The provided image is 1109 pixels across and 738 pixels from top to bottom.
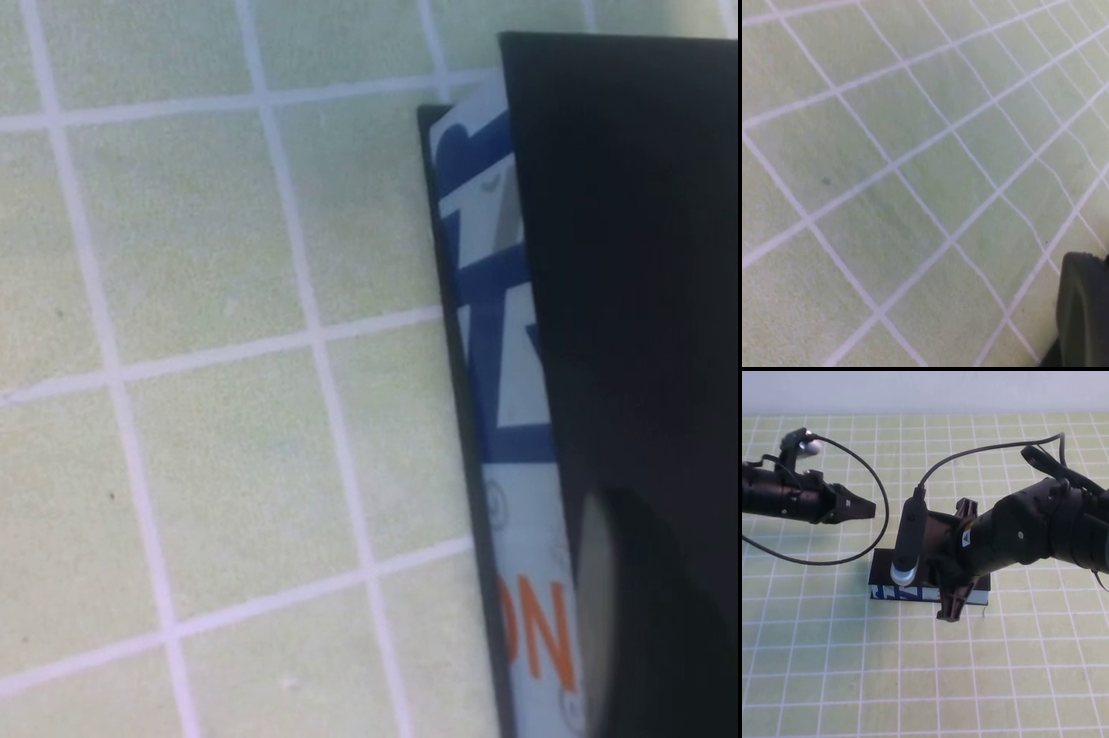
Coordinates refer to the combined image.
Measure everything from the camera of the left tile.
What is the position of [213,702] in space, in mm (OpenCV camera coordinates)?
(-29, 62, 173)

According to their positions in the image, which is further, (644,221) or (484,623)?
(484,623)

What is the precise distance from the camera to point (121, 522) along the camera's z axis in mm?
170

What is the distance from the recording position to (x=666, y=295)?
17.1 cm

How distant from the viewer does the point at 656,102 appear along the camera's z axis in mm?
175

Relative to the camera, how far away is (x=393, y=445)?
0.622 ft

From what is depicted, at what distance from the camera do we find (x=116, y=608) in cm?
16.8

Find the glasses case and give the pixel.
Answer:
[652, 308]

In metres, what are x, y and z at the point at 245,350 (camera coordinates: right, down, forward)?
(-0.024, -0.004, 0.181)

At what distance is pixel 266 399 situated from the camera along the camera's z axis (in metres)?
0.18

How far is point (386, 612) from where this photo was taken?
0.18 m

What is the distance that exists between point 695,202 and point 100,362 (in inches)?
4.50

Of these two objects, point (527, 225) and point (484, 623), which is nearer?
point (527, 225)

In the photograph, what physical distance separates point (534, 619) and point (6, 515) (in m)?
0.10

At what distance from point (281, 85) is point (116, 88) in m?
0.03

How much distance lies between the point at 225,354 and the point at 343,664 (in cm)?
6.5

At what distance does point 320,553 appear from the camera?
182 millimetres
